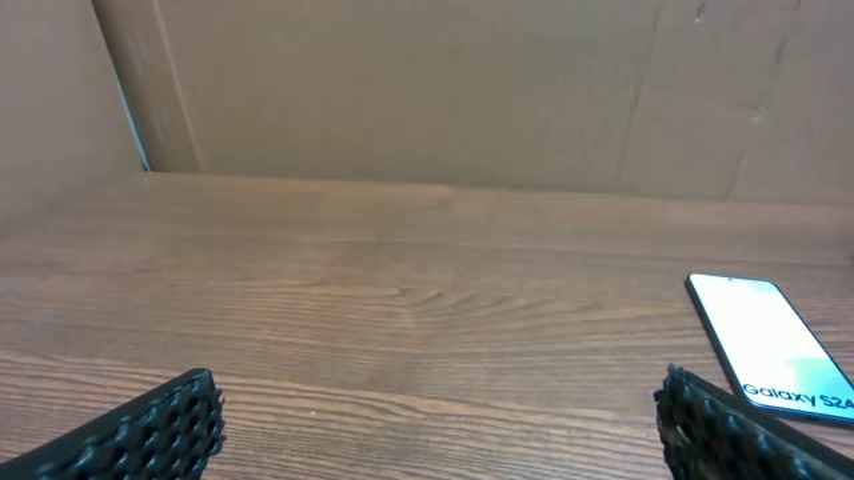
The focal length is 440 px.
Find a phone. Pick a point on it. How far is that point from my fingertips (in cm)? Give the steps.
Where the fingertips would meet: pixel (423, 394), depth ≈ 9.5 cm
Phone: pixel (787, 378), depth ≈ 30.2 cm
Forward = object depth - fingertip depth = 30.2 - 9.5 = 20.7 cm
Right of the fingertips ≈ 25.4 cm
Down from the fingertips ≈ 6.3 cm
Total distance = sqrt(forward^2 + right^2 + down^2) = sqrt(20.7^2 + 25.4^2 + 6.3^2) = 33.4 cm
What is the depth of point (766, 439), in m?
0.064
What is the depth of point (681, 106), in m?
0.536
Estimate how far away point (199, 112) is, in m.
0.648
